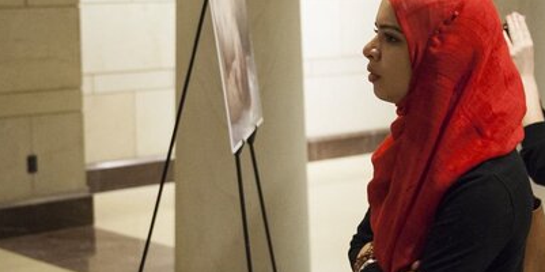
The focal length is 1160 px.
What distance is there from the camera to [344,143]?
12.7 metres

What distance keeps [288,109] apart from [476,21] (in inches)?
162

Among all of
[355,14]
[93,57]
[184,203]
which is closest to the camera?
[184,203]

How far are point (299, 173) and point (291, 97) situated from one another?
45cm

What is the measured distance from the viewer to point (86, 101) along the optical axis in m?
10.5

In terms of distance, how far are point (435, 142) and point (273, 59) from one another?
4.03 metres

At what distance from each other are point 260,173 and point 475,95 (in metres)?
4.04

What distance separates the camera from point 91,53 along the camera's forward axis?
34.5 feet

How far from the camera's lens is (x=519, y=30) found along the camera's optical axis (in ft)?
11.8

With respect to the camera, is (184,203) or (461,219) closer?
(461,219)

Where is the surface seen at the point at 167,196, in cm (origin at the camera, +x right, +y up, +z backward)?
(-95, -55, -1049)

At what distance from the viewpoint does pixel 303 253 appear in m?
6.74

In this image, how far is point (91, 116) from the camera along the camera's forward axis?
10.5m

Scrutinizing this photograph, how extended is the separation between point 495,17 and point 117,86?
333 inches

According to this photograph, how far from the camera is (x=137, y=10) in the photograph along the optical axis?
35.3 feet

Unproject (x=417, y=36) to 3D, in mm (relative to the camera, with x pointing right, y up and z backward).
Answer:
(308, 211, -2445)

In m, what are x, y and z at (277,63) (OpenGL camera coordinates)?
(0.03, 0.41, -6.45)

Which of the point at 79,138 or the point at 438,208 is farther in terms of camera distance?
the point at 79,138

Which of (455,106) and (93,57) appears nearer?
(455,106)

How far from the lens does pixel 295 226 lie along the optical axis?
6.64m

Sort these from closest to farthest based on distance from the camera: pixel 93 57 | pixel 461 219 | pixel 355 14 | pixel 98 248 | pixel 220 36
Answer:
pixel 461 219 < pixel 220 36 < pixel 98 248 < pixel 93 57 < pixel 355 14

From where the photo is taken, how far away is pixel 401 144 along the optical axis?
8.27ft

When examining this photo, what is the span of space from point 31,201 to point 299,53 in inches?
119
